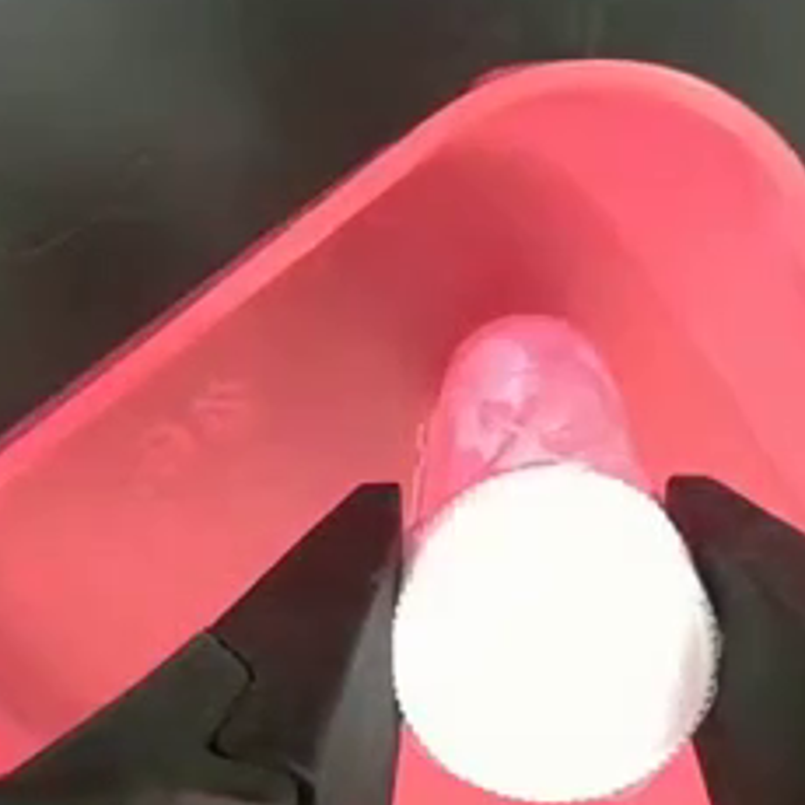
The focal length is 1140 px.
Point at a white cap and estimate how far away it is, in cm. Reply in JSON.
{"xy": [551, 617], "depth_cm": 7.9}
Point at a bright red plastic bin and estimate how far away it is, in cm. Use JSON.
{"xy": [589, 197], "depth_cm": 14.0}
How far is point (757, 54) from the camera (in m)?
0.146
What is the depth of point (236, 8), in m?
0.139
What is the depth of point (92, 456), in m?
0.149
